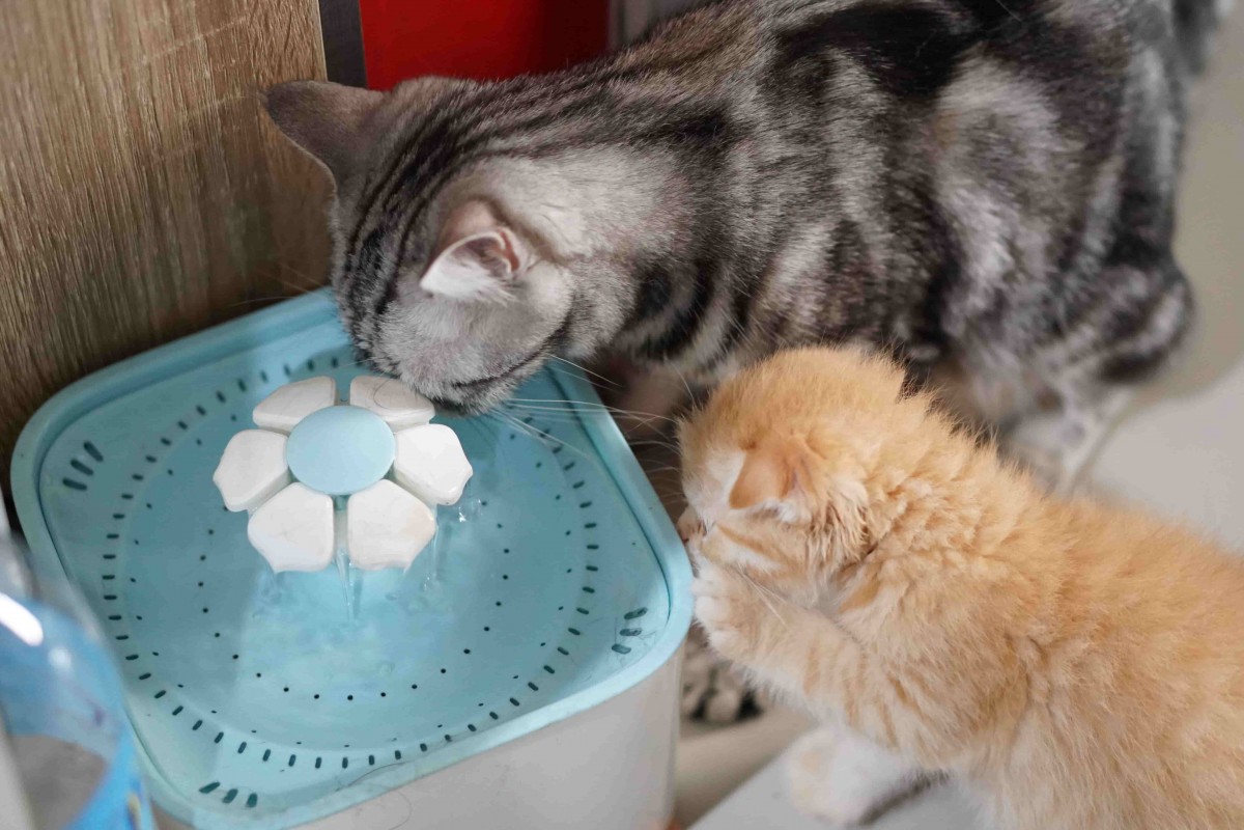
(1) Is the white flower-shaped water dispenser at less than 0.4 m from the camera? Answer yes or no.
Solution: No.
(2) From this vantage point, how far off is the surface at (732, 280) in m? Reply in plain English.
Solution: Somewhere near 0.635 m.
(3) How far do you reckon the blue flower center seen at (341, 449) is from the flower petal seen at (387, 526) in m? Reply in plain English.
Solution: approx 0.031 m
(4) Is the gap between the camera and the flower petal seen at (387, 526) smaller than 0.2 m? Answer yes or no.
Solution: No.
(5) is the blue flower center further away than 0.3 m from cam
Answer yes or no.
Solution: Yes.
